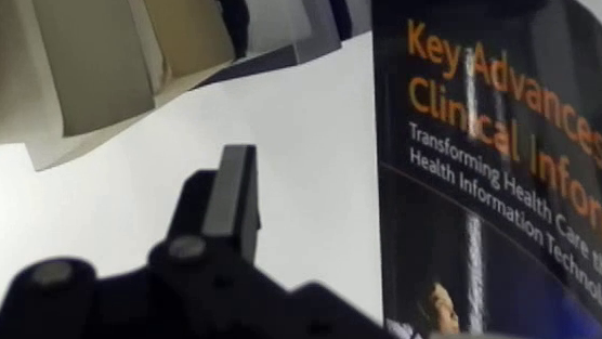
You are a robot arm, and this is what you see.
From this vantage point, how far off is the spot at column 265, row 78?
12 inches
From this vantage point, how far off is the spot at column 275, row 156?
12 inches
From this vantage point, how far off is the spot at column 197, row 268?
4 inches
